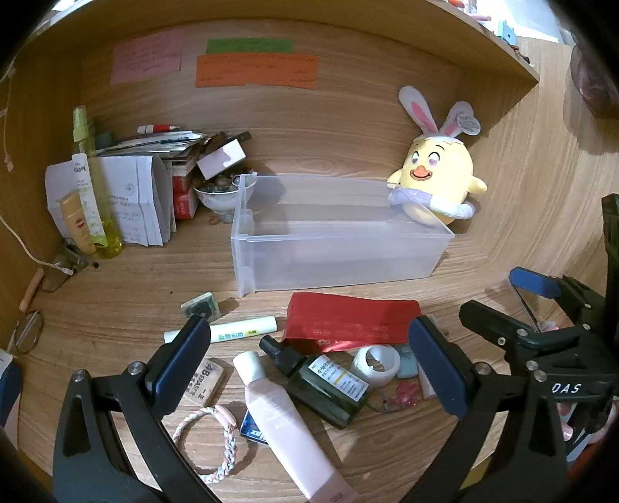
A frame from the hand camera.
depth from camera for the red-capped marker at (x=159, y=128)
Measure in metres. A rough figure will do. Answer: 0.31 metres
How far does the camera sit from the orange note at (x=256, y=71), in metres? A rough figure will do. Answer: 0.31 metres
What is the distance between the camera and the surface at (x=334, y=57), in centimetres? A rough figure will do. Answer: 32 centimetres
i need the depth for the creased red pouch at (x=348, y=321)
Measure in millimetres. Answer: 199 millimetres
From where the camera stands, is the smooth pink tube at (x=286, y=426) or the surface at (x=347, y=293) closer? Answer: the smooth pink tube at (x=286, y=426)
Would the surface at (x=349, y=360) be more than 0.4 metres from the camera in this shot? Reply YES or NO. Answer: NO
